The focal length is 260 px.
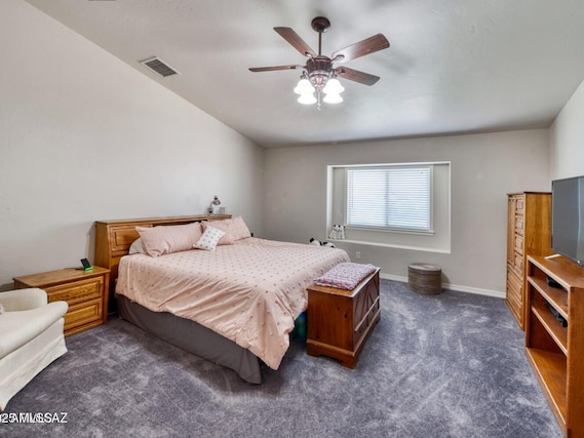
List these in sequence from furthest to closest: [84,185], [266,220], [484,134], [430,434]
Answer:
[266,220] → [484,134] → [84,185] → [430,434]

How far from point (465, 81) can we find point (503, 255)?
2432 millimetres

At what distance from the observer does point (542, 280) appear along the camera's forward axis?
199cm

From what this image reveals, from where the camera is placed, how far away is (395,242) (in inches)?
177

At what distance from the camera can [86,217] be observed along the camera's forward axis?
3011 mm

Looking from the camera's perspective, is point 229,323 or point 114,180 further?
point 114,180

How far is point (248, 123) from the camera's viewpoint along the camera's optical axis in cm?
434

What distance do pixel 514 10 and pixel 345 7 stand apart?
1.10m

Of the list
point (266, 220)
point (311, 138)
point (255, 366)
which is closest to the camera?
point (255, 366)

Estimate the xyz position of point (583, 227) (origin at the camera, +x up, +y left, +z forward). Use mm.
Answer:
(-52, -1847, 1565)

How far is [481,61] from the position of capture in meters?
2.13

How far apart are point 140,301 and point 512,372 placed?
323 centimetres

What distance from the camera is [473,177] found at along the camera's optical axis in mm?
3609

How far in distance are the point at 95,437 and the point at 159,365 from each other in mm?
626

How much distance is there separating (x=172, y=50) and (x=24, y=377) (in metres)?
3.00

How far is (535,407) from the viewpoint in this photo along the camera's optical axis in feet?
5.16

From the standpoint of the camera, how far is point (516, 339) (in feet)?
7.76

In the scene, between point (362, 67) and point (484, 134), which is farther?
point (484, 134)

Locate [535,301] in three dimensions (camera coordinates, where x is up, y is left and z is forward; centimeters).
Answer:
(-68, -203, 208)

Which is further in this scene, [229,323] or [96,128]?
[96,128]

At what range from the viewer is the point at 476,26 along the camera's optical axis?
1.80 meters

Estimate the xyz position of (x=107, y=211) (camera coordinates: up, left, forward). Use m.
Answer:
(0.08, 2.15, 3.18)

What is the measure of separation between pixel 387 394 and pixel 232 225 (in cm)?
292
